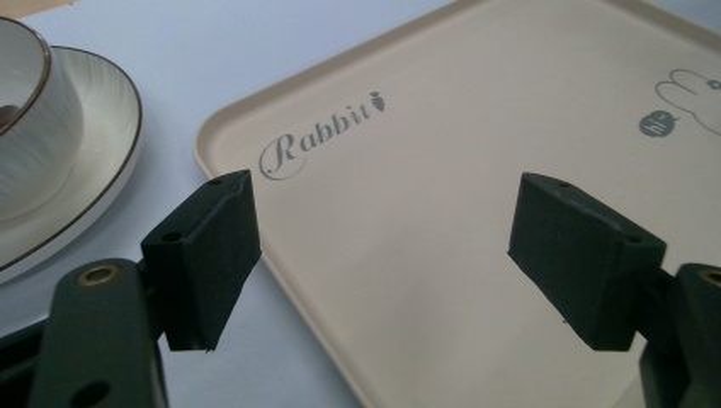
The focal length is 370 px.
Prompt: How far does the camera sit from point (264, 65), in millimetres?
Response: 287 mm.

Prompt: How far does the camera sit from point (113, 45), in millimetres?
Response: 300 mm.

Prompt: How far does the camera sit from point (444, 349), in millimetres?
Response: 172 mm.

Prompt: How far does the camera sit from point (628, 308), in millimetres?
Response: 76 mm.

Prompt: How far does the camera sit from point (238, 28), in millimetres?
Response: 315 mm.

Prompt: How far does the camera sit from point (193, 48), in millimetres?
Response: 299 mm.

